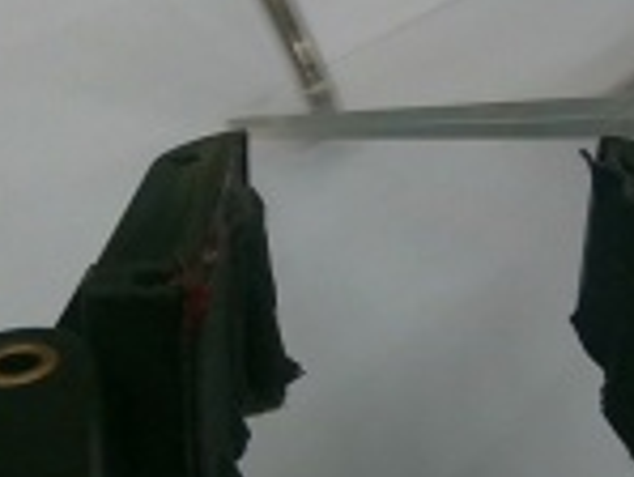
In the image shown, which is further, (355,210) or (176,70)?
(176,70)

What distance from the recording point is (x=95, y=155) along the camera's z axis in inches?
7.60

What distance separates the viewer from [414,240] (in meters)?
0.17

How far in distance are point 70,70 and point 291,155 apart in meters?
0.06

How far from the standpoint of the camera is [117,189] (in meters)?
0.19

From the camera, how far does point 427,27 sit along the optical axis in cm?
21.7

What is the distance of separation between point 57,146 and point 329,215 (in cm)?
6.1

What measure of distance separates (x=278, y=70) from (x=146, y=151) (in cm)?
3.7

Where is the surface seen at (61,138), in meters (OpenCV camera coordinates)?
(-0.054, -0.022, 0.197)

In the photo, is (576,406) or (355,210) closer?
(576,406)

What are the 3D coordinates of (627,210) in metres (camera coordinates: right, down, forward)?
(0.029, -0.003, 0.086)

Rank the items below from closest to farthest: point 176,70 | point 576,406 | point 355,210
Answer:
point 576,406
point 355,210
point 176,70

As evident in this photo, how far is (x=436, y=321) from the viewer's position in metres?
0.16

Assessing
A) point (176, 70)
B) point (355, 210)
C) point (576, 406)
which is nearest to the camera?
point (576, 406)

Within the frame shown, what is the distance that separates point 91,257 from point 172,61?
58 millimetres

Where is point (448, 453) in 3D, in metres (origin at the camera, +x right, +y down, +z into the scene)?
(0.021, 0.033, 0.146)

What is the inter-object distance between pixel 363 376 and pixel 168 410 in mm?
86

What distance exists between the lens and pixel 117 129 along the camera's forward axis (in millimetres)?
198

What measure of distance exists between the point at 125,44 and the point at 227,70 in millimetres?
27

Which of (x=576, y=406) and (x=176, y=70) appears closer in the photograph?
(x=576, y=406)

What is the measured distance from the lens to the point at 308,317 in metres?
0.17

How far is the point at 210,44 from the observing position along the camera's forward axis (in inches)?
8.48

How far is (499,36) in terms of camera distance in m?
0.21
